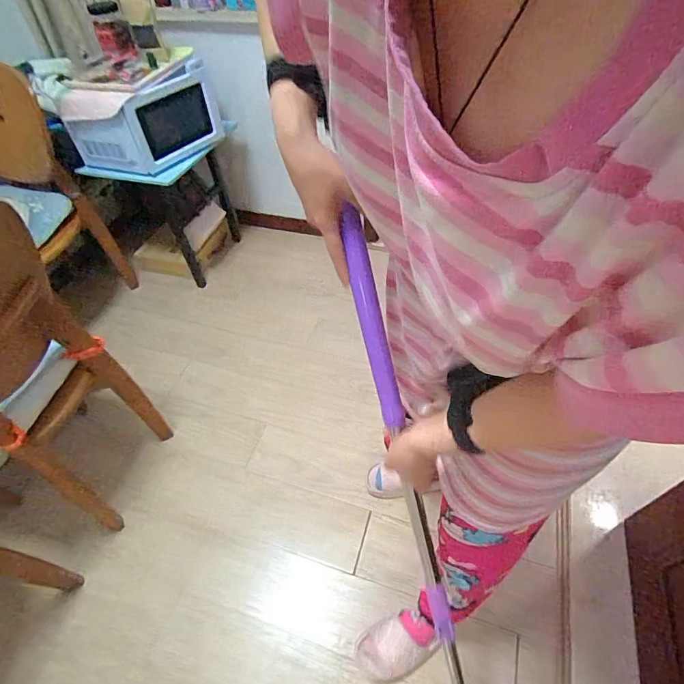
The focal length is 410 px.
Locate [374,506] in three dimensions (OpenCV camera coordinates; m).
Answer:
(0.093, 0.471, 1.176)

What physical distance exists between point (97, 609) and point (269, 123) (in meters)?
1.840

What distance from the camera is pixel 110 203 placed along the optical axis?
1.700m

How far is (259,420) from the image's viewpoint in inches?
57.57

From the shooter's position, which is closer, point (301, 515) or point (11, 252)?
point (11, 252)

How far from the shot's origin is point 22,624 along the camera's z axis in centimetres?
102.1

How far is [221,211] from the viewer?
1.837 metres

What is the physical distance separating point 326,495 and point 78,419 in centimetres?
77.0

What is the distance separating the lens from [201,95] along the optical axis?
1.438m

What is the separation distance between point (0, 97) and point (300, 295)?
1.206 meters

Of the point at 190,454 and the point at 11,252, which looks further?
the point at 190,454

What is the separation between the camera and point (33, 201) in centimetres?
140.8

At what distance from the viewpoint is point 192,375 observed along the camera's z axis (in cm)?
161.0

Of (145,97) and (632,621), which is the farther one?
(145,97)

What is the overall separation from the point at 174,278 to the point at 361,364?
0.949m

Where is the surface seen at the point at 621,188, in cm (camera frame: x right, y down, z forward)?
(10.2, -5.6, 15.0)

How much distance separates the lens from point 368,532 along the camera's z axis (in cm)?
114.2

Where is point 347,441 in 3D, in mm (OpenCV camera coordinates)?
(19, 321, 1329)

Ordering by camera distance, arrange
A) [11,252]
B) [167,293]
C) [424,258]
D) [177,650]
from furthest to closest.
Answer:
[167,293] > [177,650] > [11,252] > [424,258]

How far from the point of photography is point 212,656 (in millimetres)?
1021

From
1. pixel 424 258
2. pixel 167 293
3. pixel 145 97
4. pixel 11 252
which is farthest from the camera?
pixel 167 293

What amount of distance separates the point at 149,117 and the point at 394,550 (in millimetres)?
1482

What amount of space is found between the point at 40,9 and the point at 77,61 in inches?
8.28
